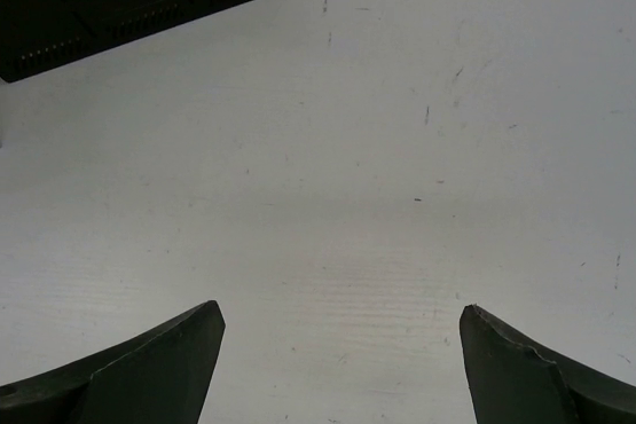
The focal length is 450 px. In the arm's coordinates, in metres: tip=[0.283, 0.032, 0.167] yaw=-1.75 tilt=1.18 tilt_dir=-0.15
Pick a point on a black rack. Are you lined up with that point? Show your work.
Black rack: pixel (96, 18)
Spot straight below the gripper: (363, 357)
Gap right in the image ≈ -0.203 m
Gap up in the image ≈ 0.248 m
Image right, in the arm's axes = (cos(yaw), sin(yaw)) = (cos(-1.75), sin(-1.75)) = (-0.178, -0.984)
Image up, in the arm's axes = (-sin(yaw), cos(yaw)) = (0.984, -0.178)
Move = gap right × image right + gap up × image up = -0.203 × (-0.178, -0.984) + 0.248 × (0.984, -0.178) = (0.280, 0.156) m
New position = tip + move = (0.283, 0.032) + (0.280, 0.156) = (0.563, 0.188) m
Distance to move = √(0.280² + 0.156²) = 0.321 m
Lined up (within 0.02 m)? 0.321 ≥ 0.02, so no
